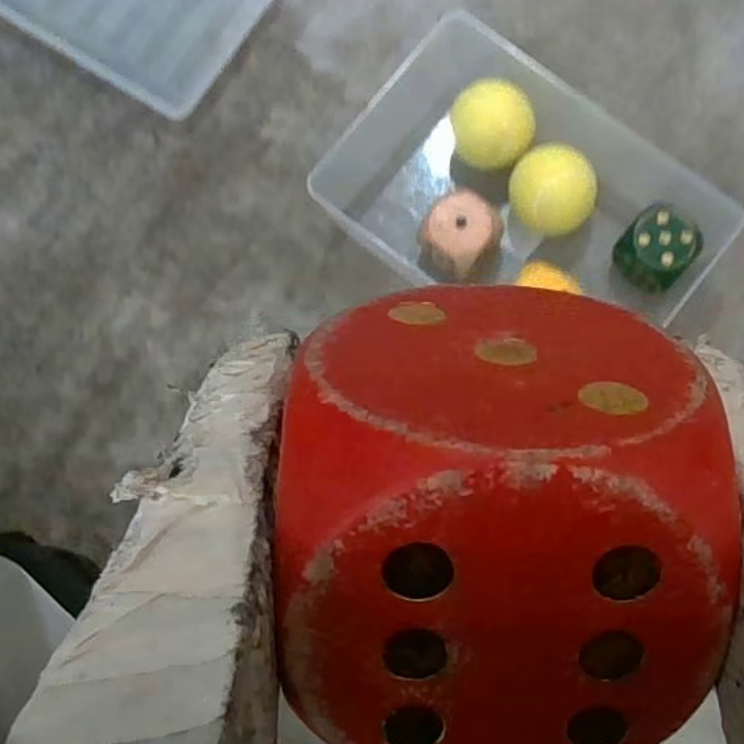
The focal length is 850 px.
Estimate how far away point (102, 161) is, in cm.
69.5
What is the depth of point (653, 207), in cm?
61.7
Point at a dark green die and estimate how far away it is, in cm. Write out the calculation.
Position in the image: (658, 244)
Endpoints: (630, 280), (683, 217)
Span in the image = sqrt((683 - 630)^2 + (280 - 217)^2) = 82 px
Real span ≈ 5.8 cm
Depth = focal length * real span / span in the image = 850 * 5.8 / 82 = 60.1 cm
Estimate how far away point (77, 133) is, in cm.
70.0
